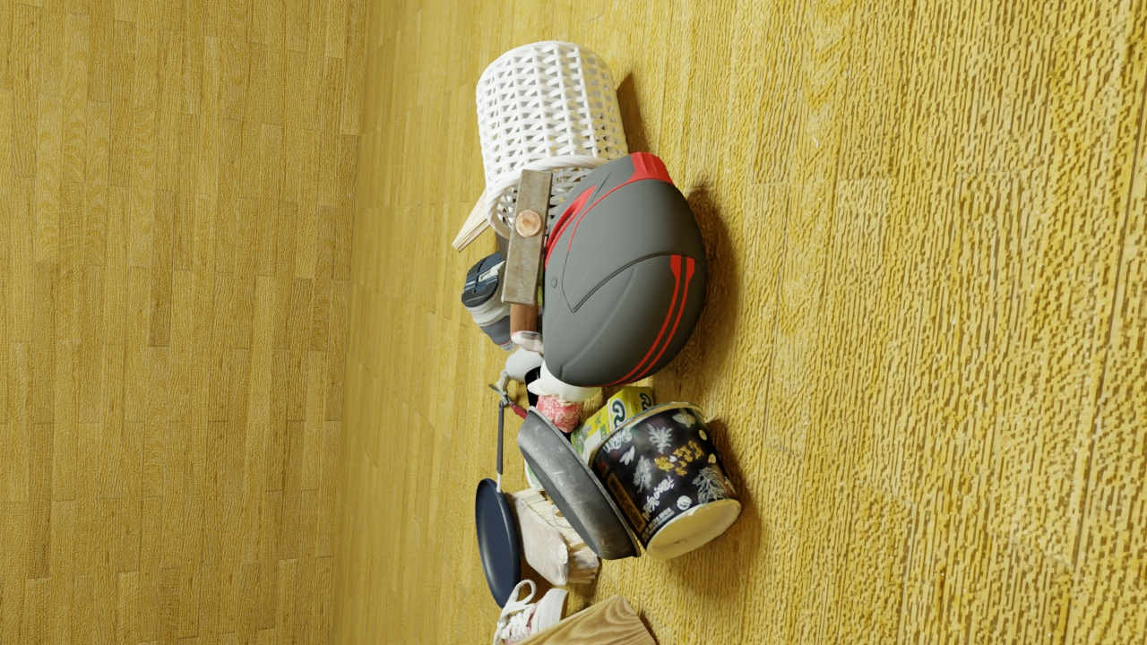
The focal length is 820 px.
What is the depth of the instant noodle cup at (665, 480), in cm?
83.5
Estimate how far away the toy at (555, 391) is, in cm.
105.2
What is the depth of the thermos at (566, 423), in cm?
115.3
